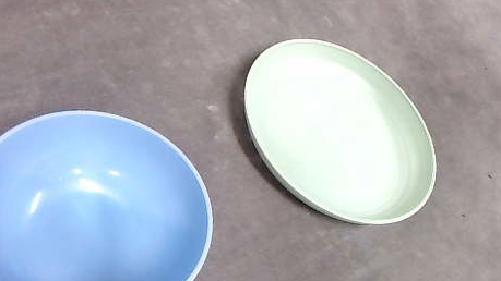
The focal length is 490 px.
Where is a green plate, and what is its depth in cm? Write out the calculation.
Pixel: (341, 134)
Edge pixels: (260, 54), (416, 210)
Size in pixels = √((416 - 260)² + (210 - 54)²) = 221 px
Actual size ≈ 19.8 cm
Depth = focal length · actual size / size in pixels = 490 · 19.8 / 221 = 43.9 cm
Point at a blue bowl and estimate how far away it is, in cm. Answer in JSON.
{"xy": [88, 218], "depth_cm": 32.7}
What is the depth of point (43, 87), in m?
0.371
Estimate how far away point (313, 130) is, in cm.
46.3
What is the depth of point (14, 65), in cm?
36.9
